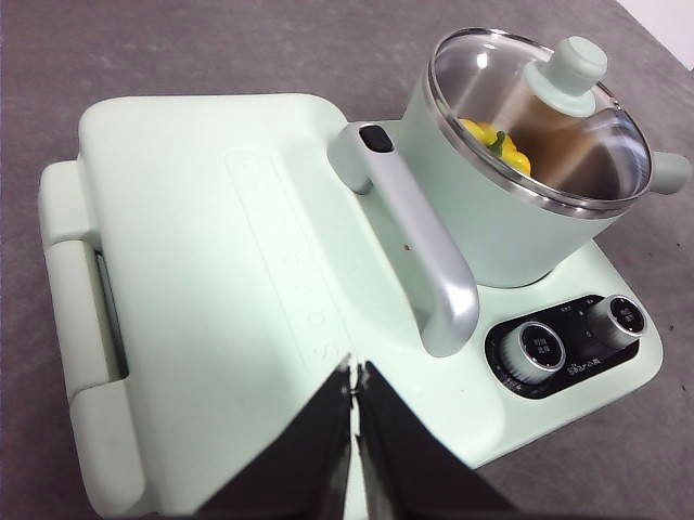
> The lid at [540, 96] should sit in the middle of the final image. Trimming is not allowed, only adding canvas: which side, left or right?
Right
> To turn away from the knob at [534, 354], should the wrist camera pan right or left?
Left
> Which side of the frame, right or left, is free of the lid?
Left
